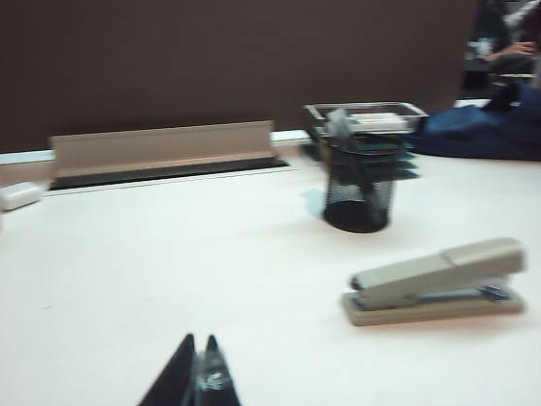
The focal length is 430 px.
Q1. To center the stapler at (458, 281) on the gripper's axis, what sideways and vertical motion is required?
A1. 188 mm right; 174 mm down

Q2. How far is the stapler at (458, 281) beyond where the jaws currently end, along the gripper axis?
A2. 214 mm

